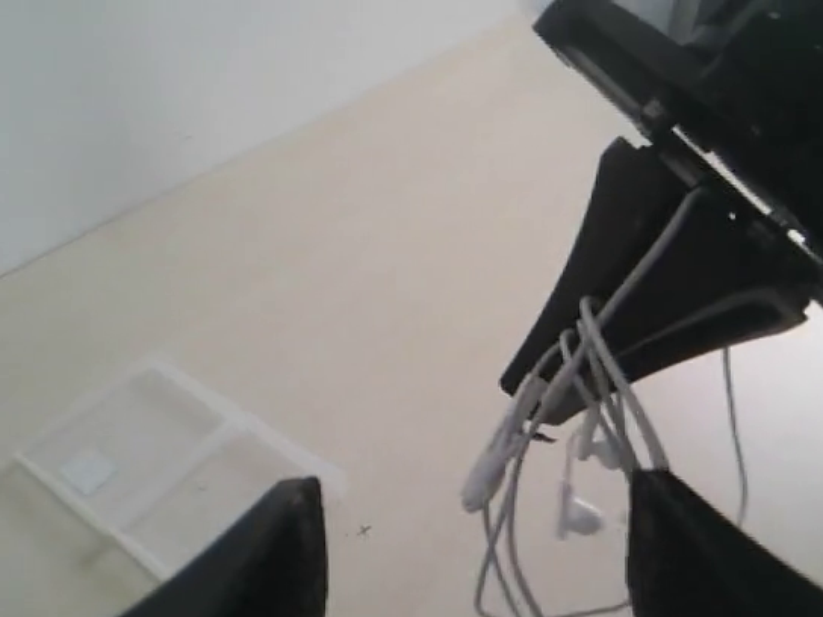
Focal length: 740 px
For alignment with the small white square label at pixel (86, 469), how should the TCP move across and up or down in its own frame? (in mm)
246 mm to the left / 183 mm down.
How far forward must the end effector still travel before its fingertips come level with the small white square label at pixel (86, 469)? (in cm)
32.2 cm.
